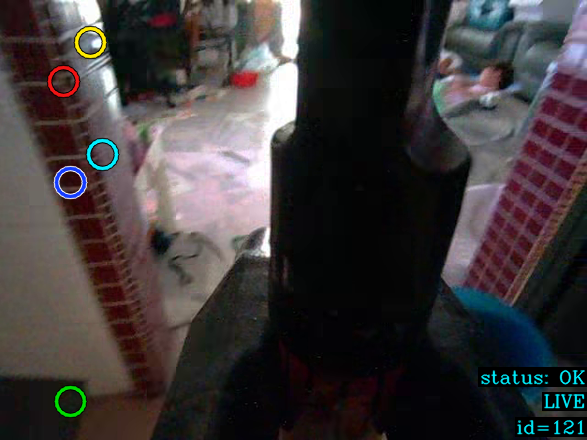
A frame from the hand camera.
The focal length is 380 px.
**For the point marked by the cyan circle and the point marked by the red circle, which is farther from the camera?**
That's the point marked by the cyan circle.

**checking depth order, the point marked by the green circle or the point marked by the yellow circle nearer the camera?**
The point marked by the yellow circle is nearer the lens.

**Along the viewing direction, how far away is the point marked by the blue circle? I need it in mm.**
It's about 542 millimetres away.

